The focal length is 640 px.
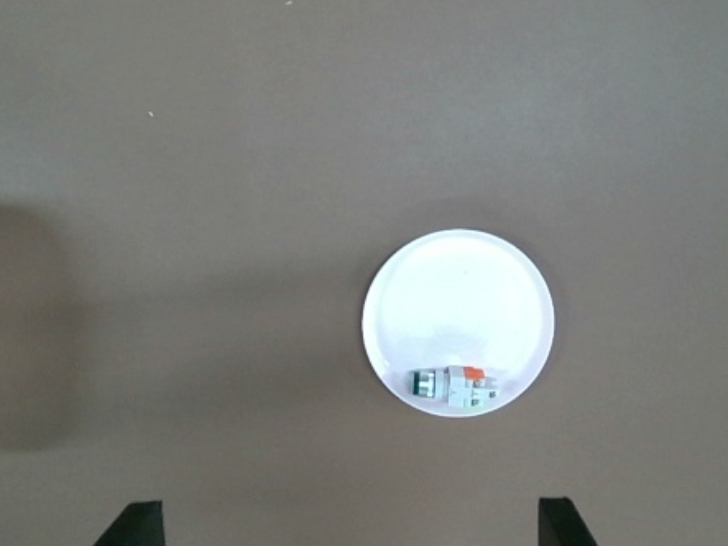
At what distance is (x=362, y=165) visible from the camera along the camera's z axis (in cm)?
61.2

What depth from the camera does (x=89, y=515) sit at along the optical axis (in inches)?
26.70

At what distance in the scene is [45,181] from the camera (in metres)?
0.632

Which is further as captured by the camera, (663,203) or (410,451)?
(410,451)

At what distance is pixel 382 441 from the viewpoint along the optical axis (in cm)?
64.8

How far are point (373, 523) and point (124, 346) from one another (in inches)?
12.40

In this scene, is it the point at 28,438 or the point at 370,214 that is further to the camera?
the point at 28,438

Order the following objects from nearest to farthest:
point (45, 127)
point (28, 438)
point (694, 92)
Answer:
point (694, 92) → point (45, 127) → point (28, 438)

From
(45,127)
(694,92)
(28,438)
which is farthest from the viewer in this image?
(28,438)

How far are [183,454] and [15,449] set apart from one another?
0.580ft

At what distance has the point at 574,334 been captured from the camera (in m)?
0.621

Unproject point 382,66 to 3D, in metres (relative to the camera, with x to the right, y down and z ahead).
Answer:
(0.017, -0.193, 0.597)

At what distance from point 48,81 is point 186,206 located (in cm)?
17.5

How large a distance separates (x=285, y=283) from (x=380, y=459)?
20.5 centimetres

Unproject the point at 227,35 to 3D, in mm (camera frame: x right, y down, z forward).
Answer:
(-127, -222, 602)

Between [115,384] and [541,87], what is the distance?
51.2 centimetres

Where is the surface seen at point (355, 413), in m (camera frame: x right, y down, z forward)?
(-0.008, 0.143, 0.646)

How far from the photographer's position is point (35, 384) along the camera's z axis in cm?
66.2

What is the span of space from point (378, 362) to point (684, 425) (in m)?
0.318

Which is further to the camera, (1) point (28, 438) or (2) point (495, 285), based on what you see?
(1) point (28, 438)

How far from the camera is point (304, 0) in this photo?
0.593m

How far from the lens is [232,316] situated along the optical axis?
640mm

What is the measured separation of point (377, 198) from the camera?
0.615m
